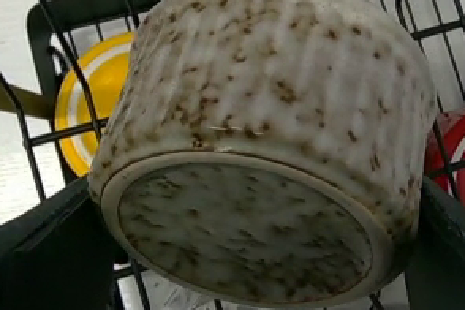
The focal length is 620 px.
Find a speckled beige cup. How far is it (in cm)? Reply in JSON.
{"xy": [266, 139], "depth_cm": 9.8}
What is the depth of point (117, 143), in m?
0.108
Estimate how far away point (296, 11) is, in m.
0.113
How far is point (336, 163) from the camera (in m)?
0.100
